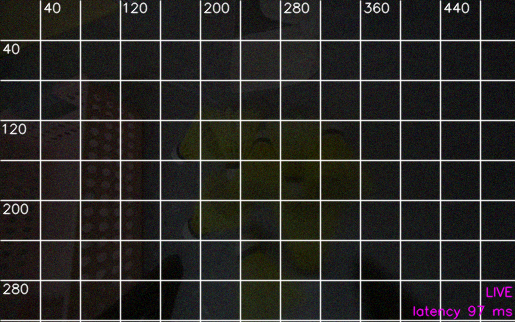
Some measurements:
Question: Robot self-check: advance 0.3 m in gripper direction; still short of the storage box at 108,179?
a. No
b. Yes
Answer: a. No

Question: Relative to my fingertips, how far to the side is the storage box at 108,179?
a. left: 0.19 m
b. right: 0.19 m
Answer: a. left: 0.19 m

